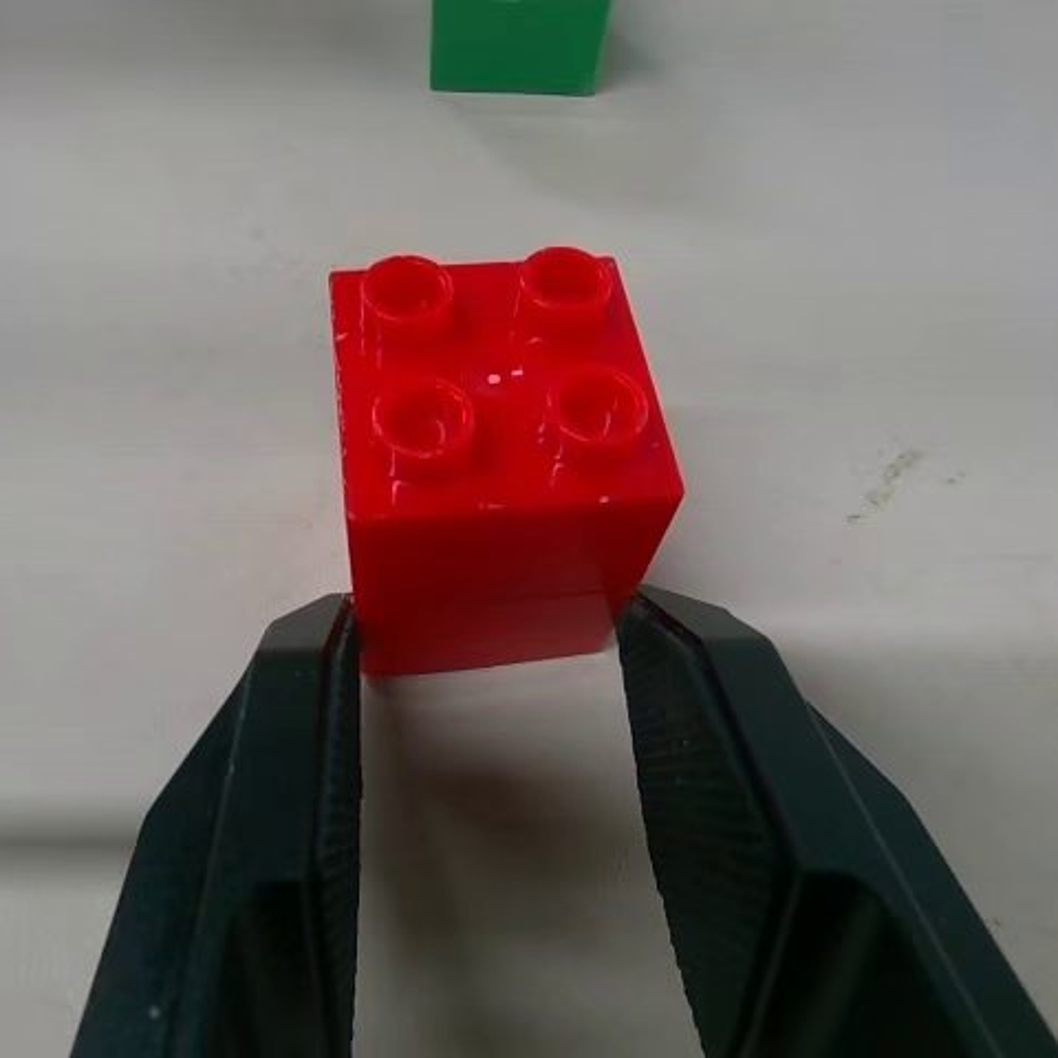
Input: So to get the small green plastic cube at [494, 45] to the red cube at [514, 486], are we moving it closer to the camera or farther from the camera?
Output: closer
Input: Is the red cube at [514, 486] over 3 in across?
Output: no
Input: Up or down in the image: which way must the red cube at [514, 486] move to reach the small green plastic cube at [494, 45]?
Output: up
